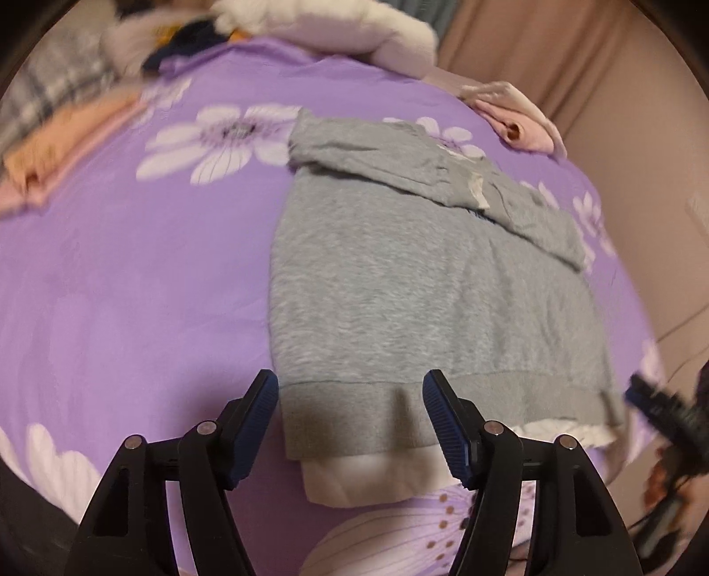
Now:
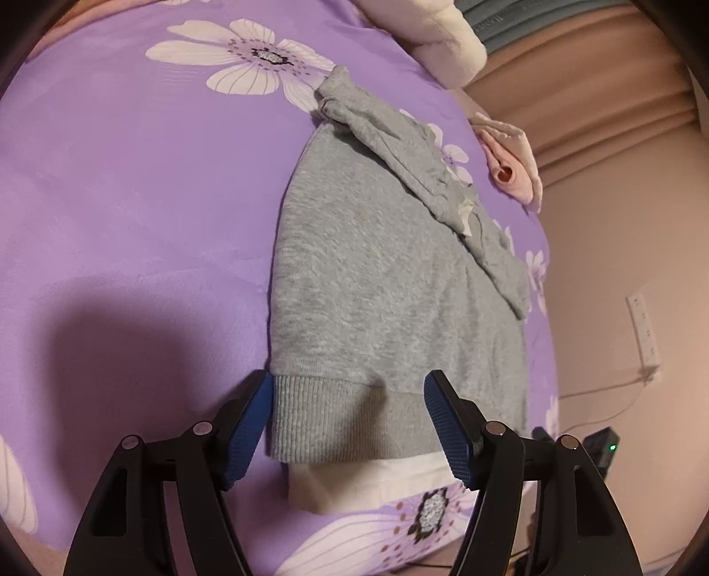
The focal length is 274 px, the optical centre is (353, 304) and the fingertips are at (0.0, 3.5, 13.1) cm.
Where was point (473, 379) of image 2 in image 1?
[514, 351]
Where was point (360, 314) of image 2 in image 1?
[359, 319]
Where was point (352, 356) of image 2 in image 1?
[343, 359]
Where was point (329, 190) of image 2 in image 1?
[310, 225]
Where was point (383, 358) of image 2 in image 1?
[394, 354]
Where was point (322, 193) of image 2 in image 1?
[303, 230]
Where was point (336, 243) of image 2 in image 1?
[321, 266]
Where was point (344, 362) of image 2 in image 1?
[332, 366]
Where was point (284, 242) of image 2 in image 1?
[273, 280]
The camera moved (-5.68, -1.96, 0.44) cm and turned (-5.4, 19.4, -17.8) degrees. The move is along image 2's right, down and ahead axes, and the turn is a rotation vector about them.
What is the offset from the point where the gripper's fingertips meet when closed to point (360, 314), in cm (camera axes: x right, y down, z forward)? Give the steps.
In image 1: (359, 319)
Lens distortion: small
Without the rotation = (359, 319) rotated by (5.4, -19.4, 17.8) degrees = (264, 280)
Disparity in x = 264 − 360 = -96 px
Pixels from centre = 264 − 353 = -89 px
Depth = (focal length × move right − pixels from centre × move ahead) ÷ disparity = (274 × (-5.68) − (-89) × 0.44) ÷ (-96) = (-1556.32 − (-39.16)) ÷ (-96) = -1517.16 ÷ (-96) = 15.8 cm
Right of the camera = (x − centre x) × depth ÷ focal length = (360 − 353) × 15.8 ÷ 274 = 0.4 cm
Down from the camera = (y − centre y) × depth ÷ focal length = (314 − 304) × 15.8 ÷ 274 = 0.6 cm
From the fingertips = (right, down, depth) − fingertips = (0.4, 0.6, 15.8) − (0.0, 3.5, 13.1) = (0.4, -2.9, 2.7) cm
If I closed now, would that point be between the fingertips? no
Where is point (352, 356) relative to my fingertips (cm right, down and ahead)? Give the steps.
In image 1: (343, 359)
Lens distortion: small
Without the rotation = (343, 359) rotated by (5.4, -19.4, 17.8) degrees = (233, 315)
Disparity in x = 233 − 352 = -119 px
Pixels from centre = 233 − 353 = -120 px
Depth = (focal length × move right − pixels from centre × move ahead) ÷ disparity = (274 × (-5.68) − (-120) × 0.44) ÷ (-119) = (-1556.32 − (-52.8)) ÷ (-119) = -1503.52 ÷ (-119) = 12.6 cm
Right of the camera = (x − centre x) × depth ÷ focal length = (352 − 353) × 12.6 ÷ 274 = 0.0 cm
Down from the camera = (y − centre y) × depth ÷ focal length = (356 − 304) × 12.6 ÷ 274 = 2.4 cm
From the fingertips = (right, down, depth) − fingertips = (0.0, 2.4, 12.6) − (0.0, 3.5, 13.1) = (0.0, -1.1, -0.5) cm
If I closed now, would that point be between the fingertips? maybe
